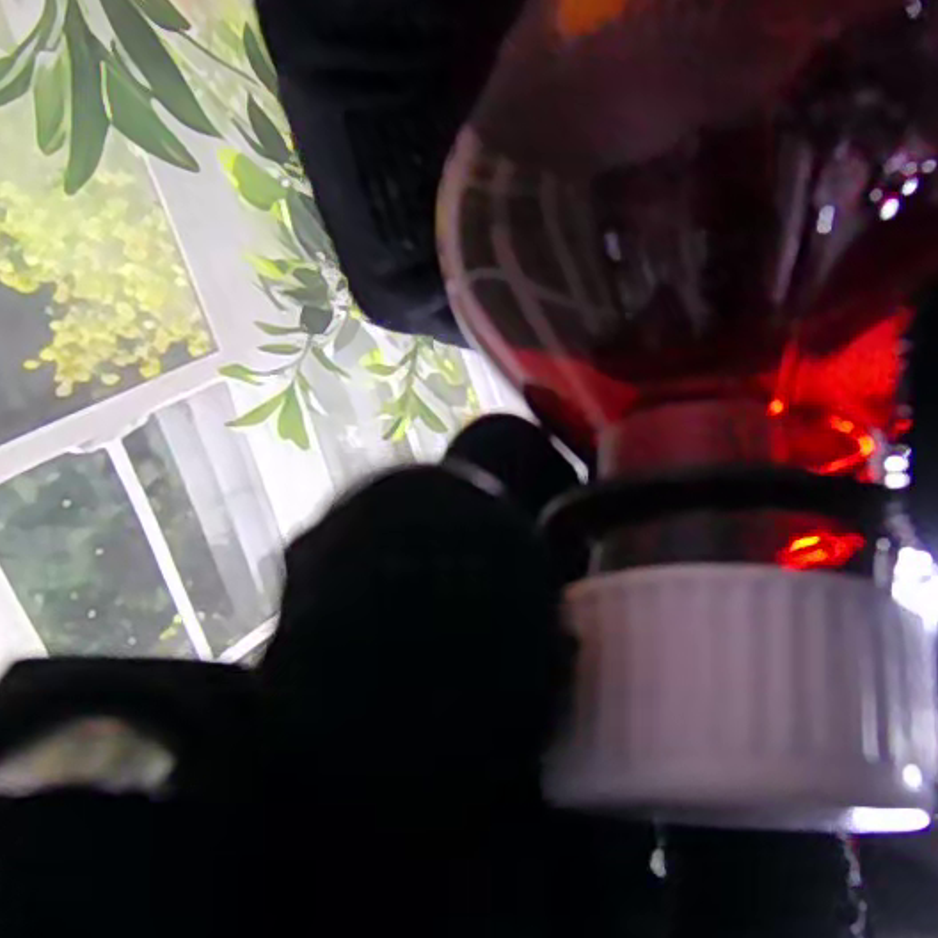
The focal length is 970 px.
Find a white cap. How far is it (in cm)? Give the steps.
Pixel: (754, 699)
Edge pixels: (576, 683), (937, 710)
Size in pixels = √((937 − 576)² + (710 − 683)²) = 362 px
Real size ≈ 2.6 cm
Depth = focal length × real size / size in pixels = 970 × 2.6 / 362 = 7.0 cm
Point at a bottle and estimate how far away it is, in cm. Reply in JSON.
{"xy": [763, 125], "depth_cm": 7.9}
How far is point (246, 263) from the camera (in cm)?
63.7
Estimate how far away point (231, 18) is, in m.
0.627
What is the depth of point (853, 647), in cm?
6.8
